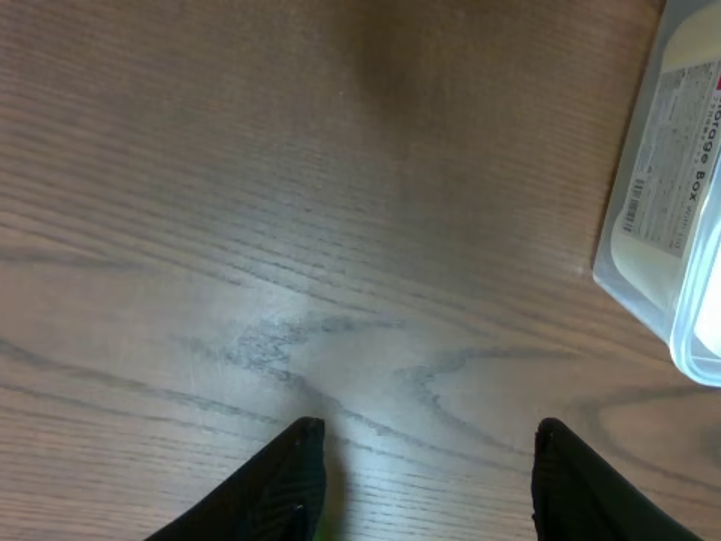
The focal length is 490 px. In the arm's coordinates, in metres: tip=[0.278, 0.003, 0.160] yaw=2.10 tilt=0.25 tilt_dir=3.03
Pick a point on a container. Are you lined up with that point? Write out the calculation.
Container: pixel (709, 140)
Going straight down, the gripper lands at: (369, 256)
Error right in the picture: about 0.126 m
Error up in the picture: about 0.061 m
Picture right, in the arm's axes = (cos(yaw), sin(yaw)) = (cos(2.10), sin(2.10)) = (-0.505, 0.863)
Picture up, in the arm's axes = (-sin(yaw), cos(yaw)) = (-0.863, -0.505)
Move = error right * picture right + error up * picture up = 0.126 * (-0.505, 0.863) + 0.061 * (-0.863, -0.505) = (-0.116, 0.078) m
Target = tip + move = (0.278, 0.003) + (-0.116, 0.078) = (0.162, 0.081) m
Length of the move = sqrt((-0.116)^2 + 0.078^2) = 0.140 m
Lined up (within 0.02 m)? 0.140 >= 0.02, so no
